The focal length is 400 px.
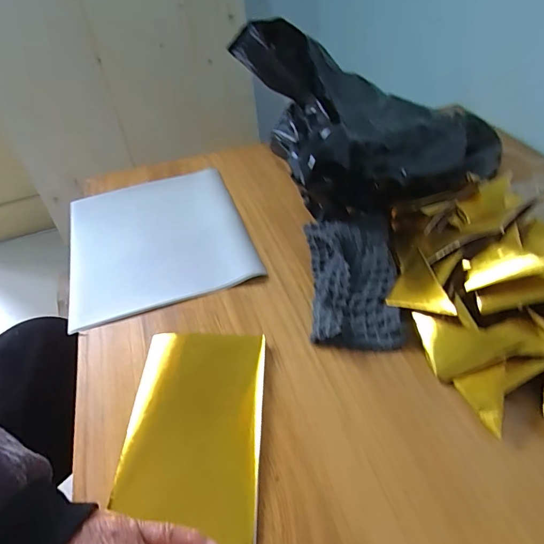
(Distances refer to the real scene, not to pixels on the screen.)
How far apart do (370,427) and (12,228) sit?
1.243 meters

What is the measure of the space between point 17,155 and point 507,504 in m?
1.259

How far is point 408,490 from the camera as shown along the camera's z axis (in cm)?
28.6

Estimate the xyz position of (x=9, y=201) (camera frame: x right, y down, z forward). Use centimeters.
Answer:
(-75.4, -20.1, 114.0)

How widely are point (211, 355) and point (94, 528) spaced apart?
14.9 cm

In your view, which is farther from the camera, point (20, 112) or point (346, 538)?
point (20, 112)

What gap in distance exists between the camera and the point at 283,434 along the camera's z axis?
0.320m

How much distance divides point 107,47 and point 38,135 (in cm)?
32.5

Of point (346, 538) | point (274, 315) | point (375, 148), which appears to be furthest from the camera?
point (375, 148)

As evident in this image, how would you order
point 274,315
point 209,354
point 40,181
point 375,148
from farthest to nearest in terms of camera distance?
point 40,181
point 375,148
point 274,315
point 209,354

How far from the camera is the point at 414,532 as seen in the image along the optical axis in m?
0.266

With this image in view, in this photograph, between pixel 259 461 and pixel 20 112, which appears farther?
pixel 20 112

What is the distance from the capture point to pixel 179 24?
2.900 ft

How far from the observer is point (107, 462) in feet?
1.018

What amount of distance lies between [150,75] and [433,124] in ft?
2.461

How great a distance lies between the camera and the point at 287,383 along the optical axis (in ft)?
1.145

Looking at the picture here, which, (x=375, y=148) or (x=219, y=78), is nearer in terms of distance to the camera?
(x=375, y=148)

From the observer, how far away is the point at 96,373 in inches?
14.54

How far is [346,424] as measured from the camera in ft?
1.070

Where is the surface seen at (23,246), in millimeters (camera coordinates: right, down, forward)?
(-746, -77, 1193)

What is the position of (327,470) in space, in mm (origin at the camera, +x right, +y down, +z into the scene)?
(42, 151, 301)

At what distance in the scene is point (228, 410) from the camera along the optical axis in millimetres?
335

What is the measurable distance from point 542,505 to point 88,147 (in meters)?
1.199
